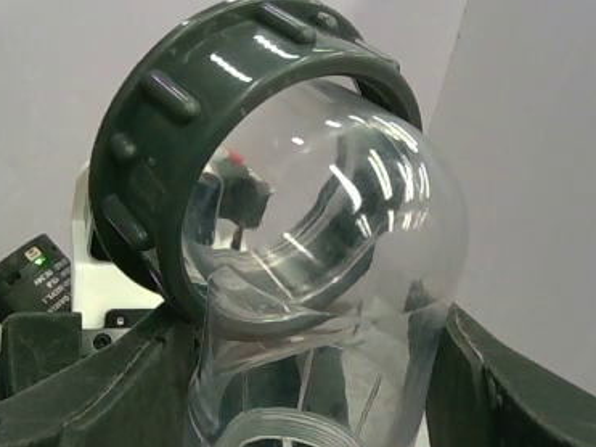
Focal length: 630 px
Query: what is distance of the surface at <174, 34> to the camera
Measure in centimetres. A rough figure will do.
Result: The camera is 11 centimetres from the surface at <174, 34>.
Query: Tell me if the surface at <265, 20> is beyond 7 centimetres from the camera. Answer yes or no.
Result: yes
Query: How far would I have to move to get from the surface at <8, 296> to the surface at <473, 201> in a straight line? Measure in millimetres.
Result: I get 783 millimetres.
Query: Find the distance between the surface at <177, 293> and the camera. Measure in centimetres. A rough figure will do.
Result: Its depth is about 11 centimetres.
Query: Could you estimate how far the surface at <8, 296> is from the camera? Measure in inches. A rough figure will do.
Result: The depth is 10 inches.
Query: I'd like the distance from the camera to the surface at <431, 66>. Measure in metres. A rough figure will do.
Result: 0.93 metres.
